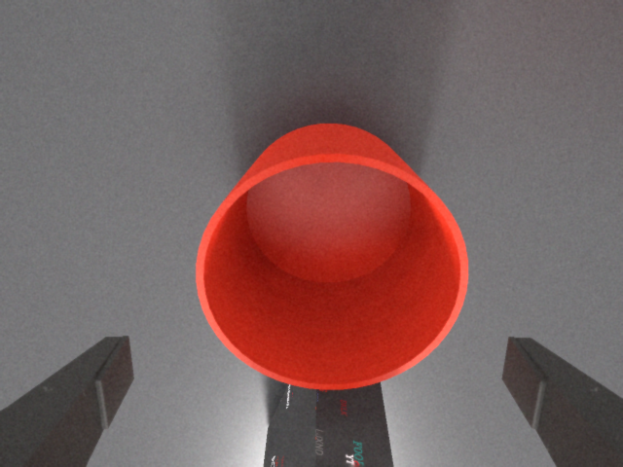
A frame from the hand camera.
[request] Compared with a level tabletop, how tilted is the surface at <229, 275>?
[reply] 84 deg.
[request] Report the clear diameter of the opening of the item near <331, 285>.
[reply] 80 mm.
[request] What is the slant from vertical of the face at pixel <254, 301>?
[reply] 6 deg.
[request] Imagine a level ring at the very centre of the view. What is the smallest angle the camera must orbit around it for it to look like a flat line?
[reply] 65 deg.
